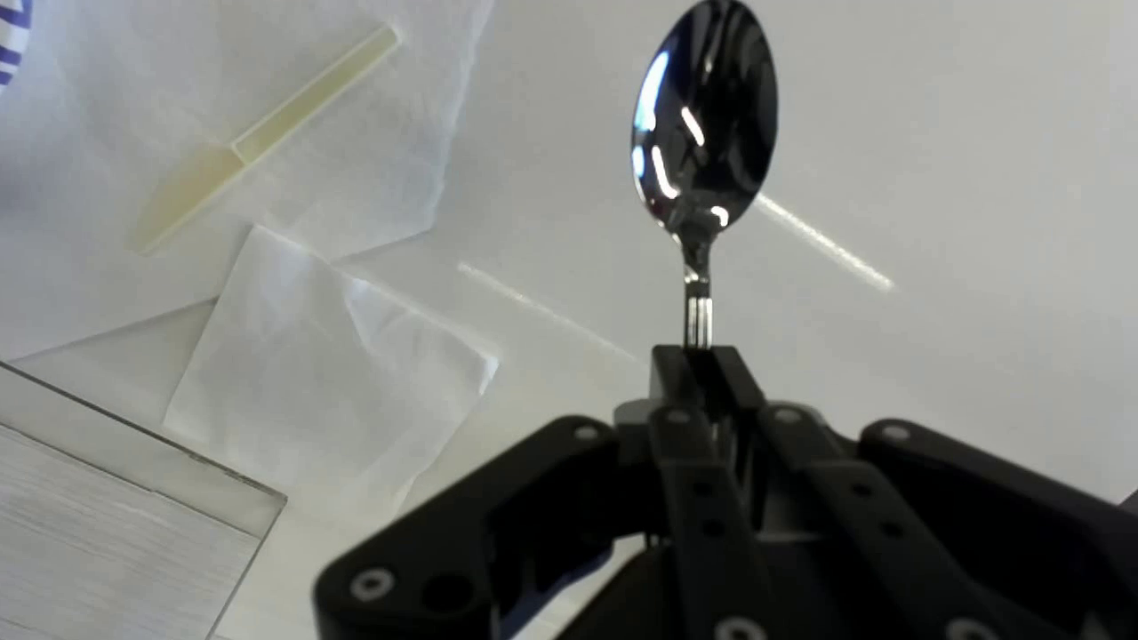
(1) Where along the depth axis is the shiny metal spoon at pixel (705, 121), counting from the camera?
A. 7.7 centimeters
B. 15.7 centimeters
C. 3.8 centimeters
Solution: B
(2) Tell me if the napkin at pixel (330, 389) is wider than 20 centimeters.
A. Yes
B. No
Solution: B
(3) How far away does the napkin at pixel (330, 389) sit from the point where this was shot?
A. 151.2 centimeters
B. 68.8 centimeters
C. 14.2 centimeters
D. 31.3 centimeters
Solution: D
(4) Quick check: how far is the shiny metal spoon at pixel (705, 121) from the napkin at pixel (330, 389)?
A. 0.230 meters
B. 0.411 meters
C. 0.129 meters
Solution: A
